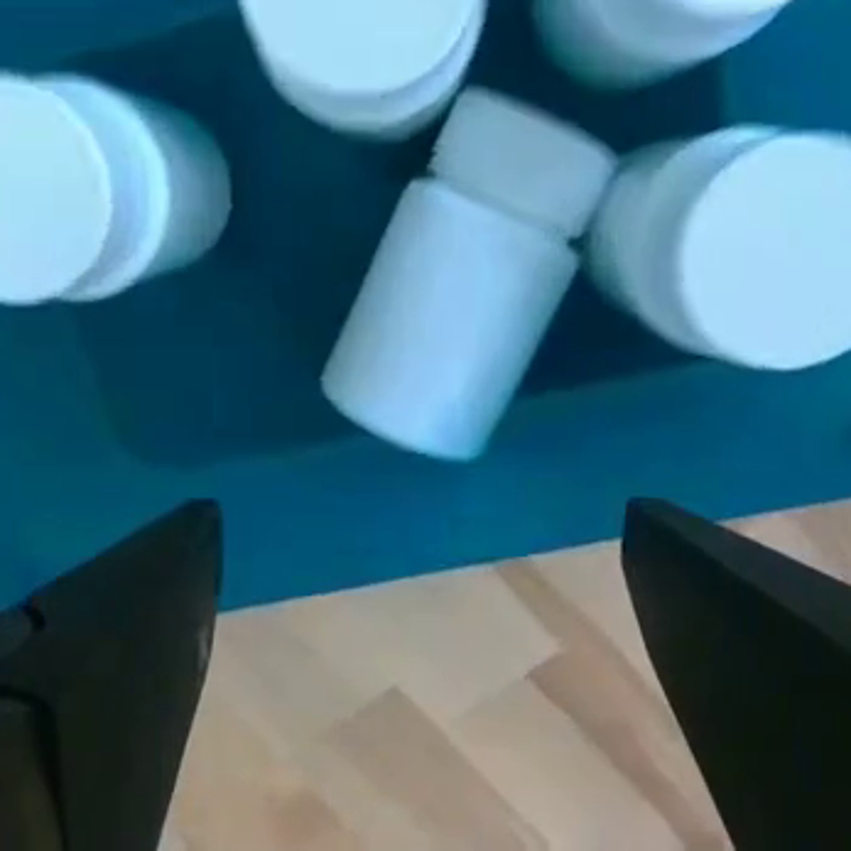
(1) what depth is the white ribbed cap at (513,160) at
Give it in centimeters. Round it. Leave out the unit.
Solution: 15
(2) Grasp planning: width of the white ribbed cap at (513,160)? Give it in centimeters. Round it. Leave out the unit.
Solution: 2
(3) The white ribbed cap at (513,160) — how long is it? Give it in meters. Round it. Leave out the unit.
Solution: 0.03
